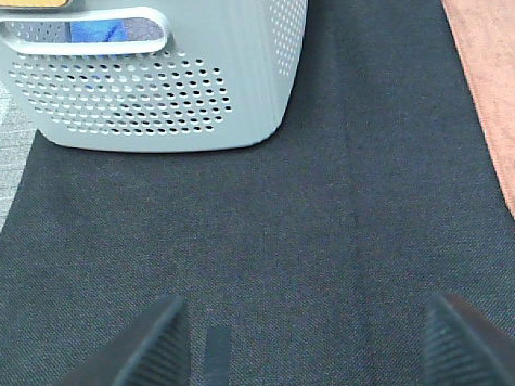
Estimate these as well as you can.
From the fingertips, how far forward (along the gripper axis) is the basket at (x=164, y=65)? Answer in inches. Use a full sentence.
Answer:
Depth-wise, along the approach, the basket at (x=164, y=65) lies in front of the fingers by 11.2 inches.
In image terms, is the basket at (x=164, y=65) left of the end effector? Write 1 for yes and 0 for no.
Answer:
1
